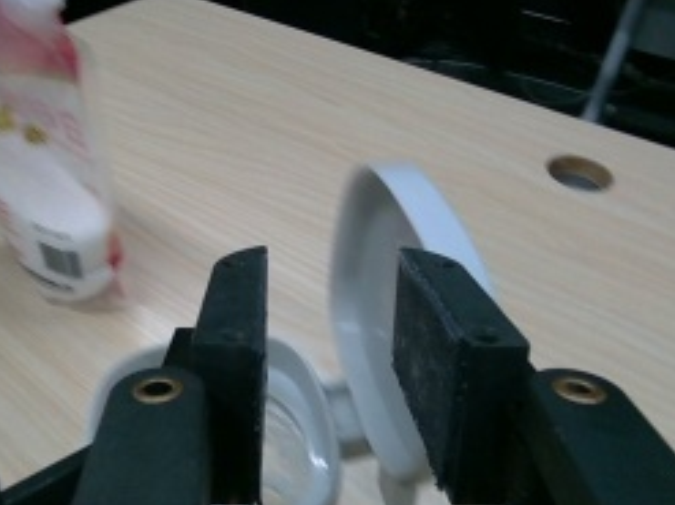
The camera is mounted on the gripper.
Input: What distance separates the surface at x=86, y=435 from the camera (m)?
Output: ~0.280 metres
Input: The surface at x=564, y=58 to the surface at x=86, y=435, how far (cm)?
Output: ~200.7 centimetres
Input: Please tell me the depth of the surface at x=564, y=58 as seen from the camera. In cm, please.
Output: ~196.2 centimetres
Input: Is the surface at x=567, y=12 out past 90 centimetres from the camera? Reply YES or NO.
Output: YES
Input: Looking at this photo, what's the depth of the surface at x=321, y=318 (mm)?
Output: ~350 millimetres
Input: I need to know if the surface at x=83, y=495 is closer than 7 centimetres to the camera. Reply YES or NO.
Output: YES
